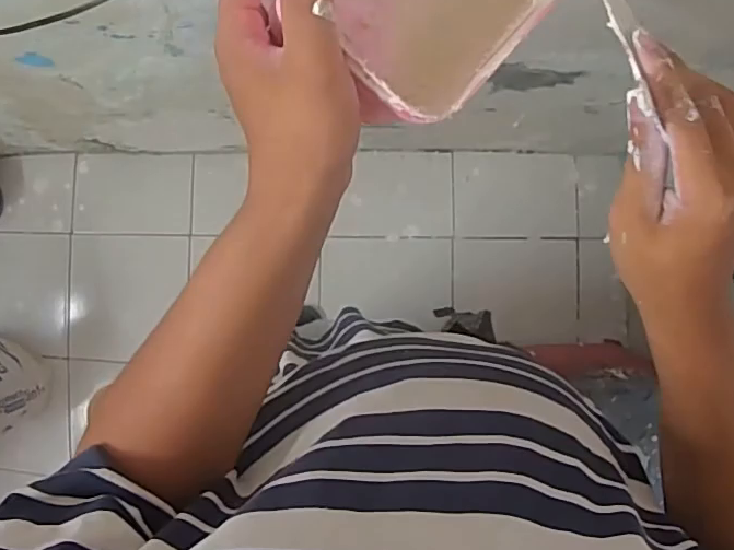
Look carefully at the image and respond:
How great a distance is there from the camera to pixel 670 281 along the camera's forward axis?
315 millimetres

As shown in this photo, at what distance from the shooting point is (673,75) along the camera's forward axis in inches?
11.19

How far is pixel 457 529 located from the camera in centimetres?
26.5

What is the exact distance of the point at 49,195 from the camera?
148.7cm

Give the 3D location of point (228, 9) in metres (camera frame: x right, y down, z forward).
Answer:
(-0.070, -0.135, 0.320)

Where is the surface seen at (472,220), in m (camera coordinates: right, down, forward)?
(0.238, -0.121, 1.499)

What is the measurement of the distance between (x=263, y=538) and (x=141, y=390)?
0.130m

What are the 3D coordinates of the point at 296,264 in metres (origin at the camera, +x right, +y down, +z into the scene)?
(-0.036, -0.005, 0.346)

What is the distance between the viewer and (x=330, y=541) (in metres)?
0.256

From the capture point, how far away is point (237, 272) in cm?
33.6

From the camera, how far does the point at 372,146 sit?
147.7cm

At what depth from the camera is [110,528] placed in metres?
0.304

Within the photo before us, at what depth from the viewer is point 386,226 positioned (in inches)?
60.07
